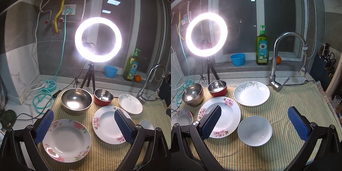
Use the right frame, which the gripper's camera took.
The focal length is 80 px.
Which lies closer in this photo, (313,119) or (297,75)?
(313,119)

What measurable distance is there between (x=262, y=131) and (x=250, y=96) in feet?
0.653

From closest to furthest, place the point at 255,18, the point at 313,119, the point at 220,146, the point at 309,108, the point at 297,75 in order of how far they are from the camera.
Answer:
the point at 220,146, the point at 313,119, the point at 309,108, the point at 255,18, the point at 297,75

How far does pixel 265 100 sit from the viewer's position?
1.170 ft

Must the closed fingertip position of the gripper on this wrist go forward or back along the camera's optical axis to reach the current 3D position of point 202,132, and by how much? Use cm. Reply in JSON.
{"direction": "back", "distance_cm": 7.3}

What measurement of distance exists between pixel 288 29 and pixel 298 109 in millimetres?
609

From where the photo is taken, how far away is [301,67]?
0.418m

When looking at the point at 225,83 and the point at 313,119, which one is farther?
the point at 225,83

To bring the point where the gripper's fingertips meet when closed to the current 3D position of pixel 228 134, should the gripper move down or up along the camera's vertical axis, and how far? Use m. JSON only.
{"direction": "down", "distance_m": 0.142}

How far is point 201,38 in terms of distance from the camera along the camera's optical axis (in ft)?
1.271

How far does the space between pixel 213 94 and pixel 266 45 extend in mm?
428

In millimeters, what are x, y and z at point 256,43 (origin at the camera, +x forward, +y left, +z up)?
(478, -5, 272)

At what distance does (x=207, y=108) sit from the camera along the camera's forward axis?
1.050ft

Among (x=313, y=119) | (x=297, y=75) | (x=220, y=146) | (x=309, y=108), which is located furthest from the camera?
(x=297, y=75)

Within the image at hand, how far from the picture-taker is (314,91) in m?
0.410

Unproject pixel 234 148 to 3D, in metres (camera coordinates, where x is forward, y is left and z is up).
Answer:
(0.216, 0.075, -0.224)

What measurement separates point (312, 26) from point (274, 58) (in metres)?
0.485

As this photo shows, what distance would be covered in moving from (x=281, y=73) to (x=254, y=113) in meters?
0.388

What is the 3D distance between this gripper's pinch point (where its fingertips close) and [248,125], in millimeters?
169

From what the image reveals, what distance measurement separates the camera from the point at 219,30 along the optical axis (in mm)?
324

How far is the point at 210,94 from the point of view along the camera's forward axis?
0.415 meters

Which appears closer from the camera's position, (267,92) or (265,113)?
(265,113)

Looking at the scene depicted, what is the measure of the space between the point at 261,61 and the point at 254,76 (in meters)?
0.120

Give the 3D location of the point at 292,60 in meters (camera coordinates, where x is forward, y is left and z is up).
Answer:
(0.645, -0.326, 0.222)

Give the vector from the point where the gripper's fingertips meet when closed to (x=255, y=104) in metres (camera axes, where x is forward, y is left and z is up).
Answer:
(0.245, 0.001, -0.055)

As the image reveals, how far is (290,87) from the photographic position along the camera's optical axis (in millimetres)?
450

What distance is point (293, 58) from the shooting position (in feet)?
2.142
